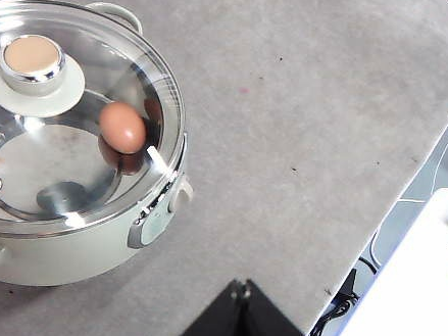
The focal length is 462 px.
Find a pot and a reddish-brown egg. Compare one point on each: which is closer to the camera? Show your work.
Pot: at (61, 253), depth ≈ 36.0 cm
Reddish-brown egg: at (122, 127), depth ≈ 45.3 cm
Compare the depths: 36.0 < 45.3
Closer: pot
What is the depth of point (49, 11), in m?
0.42
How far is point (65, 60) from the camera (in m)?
0.37
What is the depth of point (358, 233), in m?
0.56
